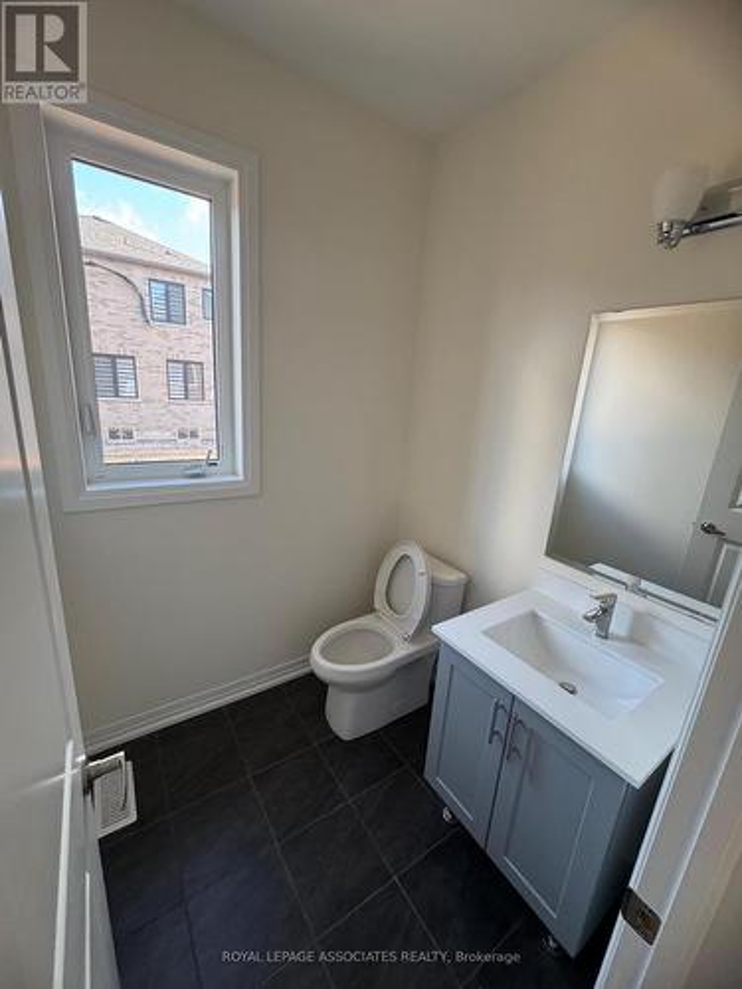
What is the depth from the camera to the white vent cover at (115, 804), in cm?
136.6
